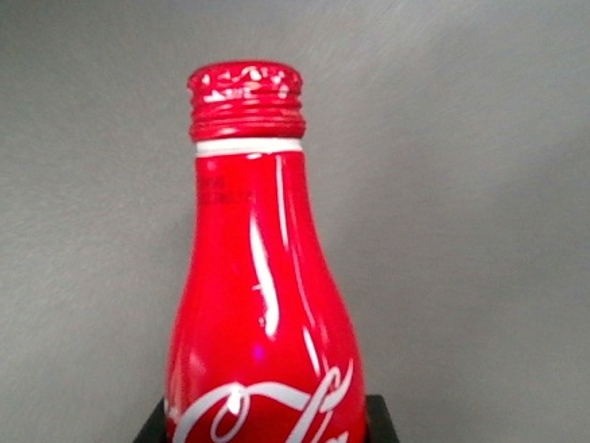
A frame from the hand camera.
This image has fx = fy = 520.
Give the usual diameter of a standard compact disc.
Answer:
About 12 centimetres
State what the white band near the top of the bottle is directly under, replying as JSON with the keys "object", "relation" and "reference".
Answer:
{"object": "white band", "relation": "under", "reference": "red cap"}
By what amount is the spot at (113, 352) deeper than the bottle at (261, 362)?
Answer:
11.9 cm.
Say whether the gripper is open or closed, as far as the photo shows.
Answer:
Partly open, around the bottle
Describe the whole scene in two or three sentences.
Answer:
A shiny red bottle with white script lettering and a red screw cap stands out against a plain grey background. Its lower part is cut off by the bottom edge of the photo. Dark pieces are partly visible on both sides of it at the bottom.
